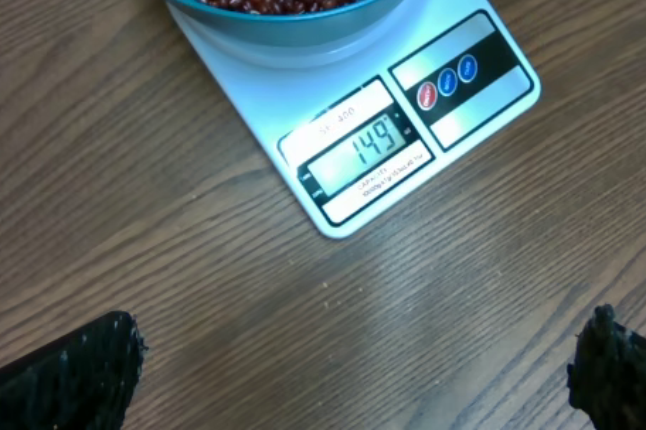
1. how wide the display at <350, 160> is? Use centimeters. Just the number.
2.0
2. Find the depth of the scale at <369, 106>. Use centimeters. Just the number.
24.9
3. Need to know how long the display at <350, 160> is before moving on. Use centimeters. Just the number.
5.1
4. How far away from the viewer does the display at <350, 160> sit? Use centimeters. Just the number.
24.6
